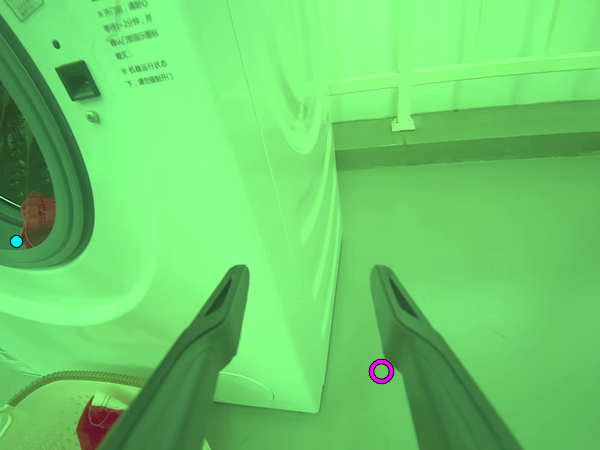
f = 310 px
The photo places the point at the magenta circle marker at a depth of 460mm.
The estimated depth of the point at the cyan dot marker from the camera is 336mm.
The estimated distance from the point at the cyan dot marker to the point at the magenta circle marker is 509mm.
